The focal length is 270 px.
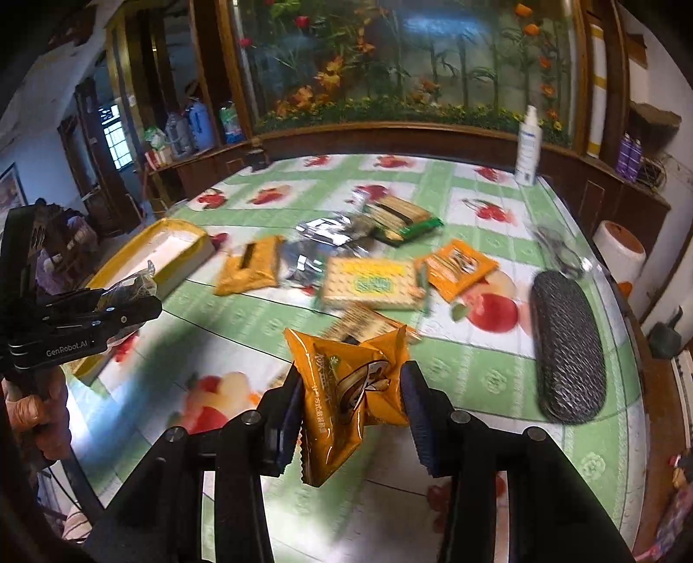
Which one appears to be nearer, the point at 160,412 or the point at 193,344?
the point at 160,412

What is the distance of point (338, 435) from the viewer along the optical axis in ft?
0.32

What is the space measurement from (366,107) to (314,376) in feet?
4.55

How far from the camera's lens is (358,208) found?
14.56 inches

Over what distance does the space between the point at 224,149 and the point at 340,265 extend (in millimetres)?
1545

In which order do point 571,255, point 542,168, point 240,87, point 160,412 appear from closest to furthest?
point 160,412
point 571,255
point 542,168
point 240,87

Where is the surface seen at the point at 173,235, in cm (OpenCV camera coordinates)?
(-34.6, -12.1, 41.6)

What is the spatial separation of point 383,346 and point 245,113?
164.7 centimetres

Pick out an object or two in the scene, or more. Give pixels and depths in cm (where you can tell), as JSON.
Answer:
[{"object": "black glasses case", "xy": [568, 346]}, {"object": "white spray bottle", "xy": [528, 147], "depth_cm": 37.4}, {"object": "crumpled orange snack packet", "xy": [341, 389], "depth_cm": 11.0}, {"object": "clear packet", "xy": [138, 282]}, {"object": "cracker pack", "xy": [372, 282], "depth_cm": 23.9}]

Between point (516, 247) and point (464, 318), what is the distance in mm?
153

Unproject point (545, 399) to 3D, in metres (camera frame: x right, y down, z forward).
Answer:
(0.137, 0.072, 0.143)

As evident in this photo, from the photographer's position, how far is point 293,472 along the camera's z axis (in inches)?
5.99

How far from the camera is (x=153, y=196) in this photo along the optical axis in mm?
1780

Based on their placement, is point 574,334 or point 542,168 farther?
point 542,168

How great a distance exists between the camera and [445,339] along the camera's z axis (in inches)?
8.51

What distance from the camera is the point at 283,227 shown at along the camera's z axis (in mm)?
383

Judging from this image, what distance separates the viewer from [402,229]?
0.30m

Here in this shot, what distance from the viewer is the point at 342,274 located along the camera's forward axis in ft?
0.80
